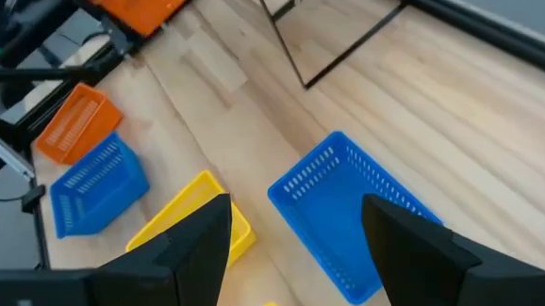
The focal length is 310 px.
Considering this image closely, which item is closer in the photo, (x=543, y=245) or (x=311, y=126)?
(x=543, y=245)

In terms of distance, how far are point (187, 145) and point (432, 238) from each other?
48.2 centimetres

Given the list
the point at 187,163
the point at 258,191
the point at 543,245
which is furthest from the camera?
the point at 187,163

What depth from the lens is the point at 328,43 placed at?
49.2 centimetres

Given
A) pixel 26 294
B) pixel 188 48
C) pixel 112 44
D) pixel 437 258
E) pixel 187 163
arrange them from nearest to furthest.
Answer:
pixel 26 294 → pixel 437 258 → pixel 187 163 → pixel 188 48 → pixel 112 44

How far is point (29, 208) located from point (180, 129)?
1.194ft

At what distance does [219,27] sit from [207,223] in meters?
0.605

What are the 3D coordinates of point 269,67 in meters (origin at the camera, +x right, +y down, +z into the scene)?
(-0.006, -0.145, 0.519)

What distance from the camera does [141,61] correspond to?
66.8 cm

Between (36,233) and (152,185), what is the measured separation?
0.884 ft

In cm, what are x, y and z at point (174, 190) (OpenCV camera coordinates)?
(-15.5, 6.0, 48.6)

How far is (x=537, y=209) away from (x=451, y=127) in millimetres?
119

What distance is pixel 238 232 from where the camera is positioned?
41.3 cm

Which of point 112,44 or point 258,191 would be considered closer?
point 258,191

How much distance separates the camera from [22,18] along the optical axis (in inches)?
34.02

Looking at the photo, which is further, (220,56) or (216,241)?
(220,56)

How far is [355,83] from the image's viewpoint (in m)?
0.444

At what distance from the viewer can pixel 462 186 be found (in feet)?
1.112

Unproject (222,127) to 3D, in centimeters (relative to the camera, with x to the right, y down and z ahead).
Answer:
(-8.3, -4.2, 50.3)

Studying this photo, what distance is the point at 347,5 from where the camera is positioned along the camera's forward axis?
0.511m

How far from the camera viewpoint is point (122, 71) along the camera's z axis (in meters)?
0.683

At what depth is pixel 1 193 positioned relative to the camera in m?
0.668

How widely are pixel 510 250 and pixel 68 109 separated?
2.440ft
